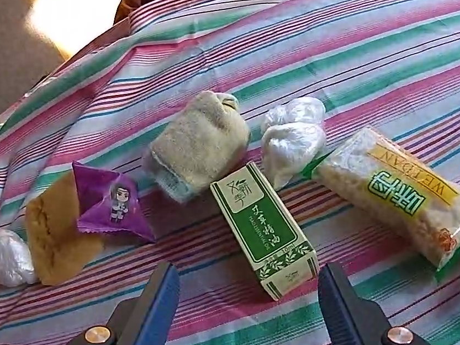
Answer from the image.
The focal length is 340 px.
Someone meant to say 'the left one' of the brown sponge and the rice-cracker pack, as the camera sees them, but said 'the right one' by mistake. Which did they intend, the brown sponge or the rice-cracker pack?
Answer:
The brown sponge.
If you nudge a selection box from the rolled sock at (197,144) to the rice-cracker pack on this image using arrow keys, do you press left or right?
Answer:
Right.
If some code reports x(the brown sponge) > x(the rolled sock at (197,144)) for this photo, which way across the image, left or right, does its x-axis run?
Answer:
Left.
